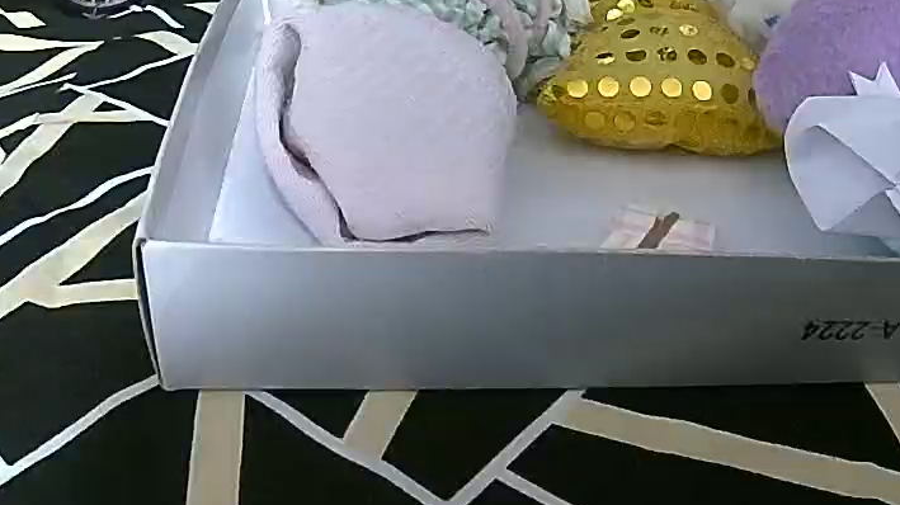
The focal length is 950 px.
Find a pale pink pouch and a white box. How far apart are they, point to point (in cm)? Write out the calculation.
Pale pink pouch: at (386, 122), depth ≈ 21.5 cm
White box: at (640, 326), depth ≈ 18.1 cm
Difference across the image ≈ 6.8 cm
Depth difference = 21.5 − 18.1 = 3.4 cm
Straight-line distance = √(difference across the image² + depth difference²) = √(6.8² + 3.4²) = 7.6 cm
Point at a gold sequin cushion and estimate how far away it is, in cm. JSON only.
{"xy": [650, 85], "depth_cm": 25.7}
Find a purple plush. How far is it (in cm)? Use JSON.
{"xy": [894, 59], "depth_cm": 22.0}
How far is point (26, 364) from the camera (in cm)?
19.3
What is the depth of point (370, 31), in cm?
21.8
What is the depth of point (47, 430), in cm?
17.9
